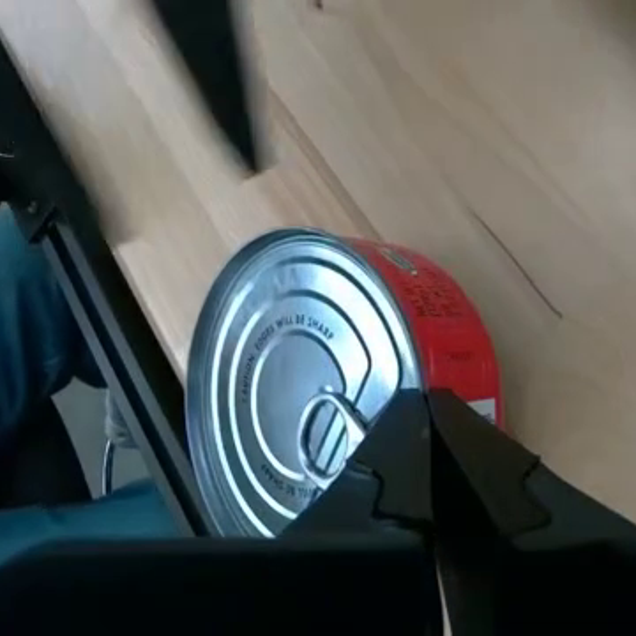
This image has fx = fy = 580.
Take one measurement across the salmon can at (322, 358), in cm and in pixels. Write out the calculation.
Physical size ≈ 7.9 cm
Edge pixels: (188, 424), (461, 291)
Apparent size = √((461 - 188)² + (424 - 291)²) = 304 px
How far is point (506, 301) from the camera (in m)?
0.163
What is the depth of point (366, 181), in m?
0.183
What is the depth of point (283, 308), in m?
0.139
